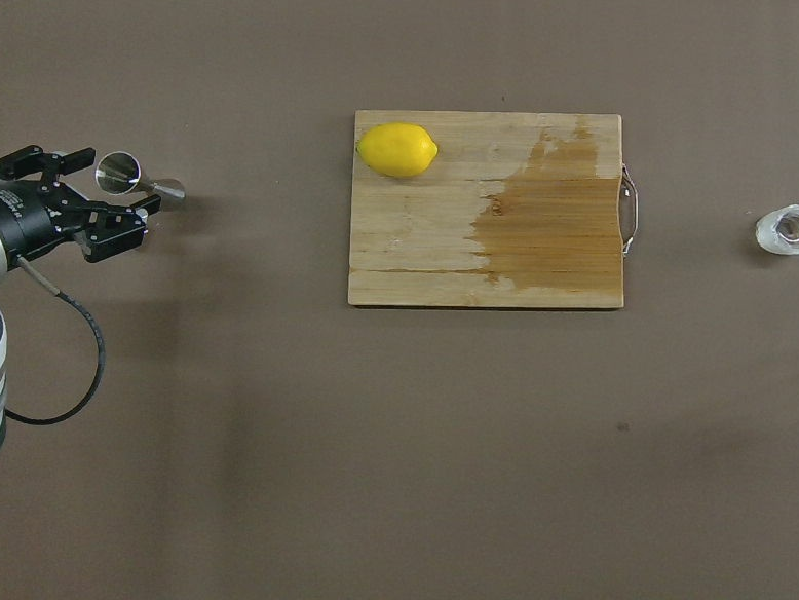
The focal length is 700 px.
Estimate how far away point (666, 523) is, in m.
0.835
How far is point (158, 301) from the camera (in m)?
0.853
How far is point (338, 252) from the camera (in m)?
0.878
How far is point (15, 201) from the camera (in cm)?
64.2
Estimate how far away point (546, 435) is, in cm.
85.0
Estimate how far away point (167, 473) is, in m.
0.824
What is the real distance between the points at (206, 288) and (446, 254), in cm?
29.5
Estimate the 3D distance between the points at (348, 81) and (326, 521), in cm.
53.7
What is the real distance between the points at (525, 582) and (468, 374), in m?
0.248
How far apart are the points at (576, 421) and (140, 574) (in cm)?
53.6
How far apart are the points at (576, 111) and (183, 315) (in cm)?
54.6
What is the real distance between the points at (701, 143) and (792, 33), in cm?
19.7
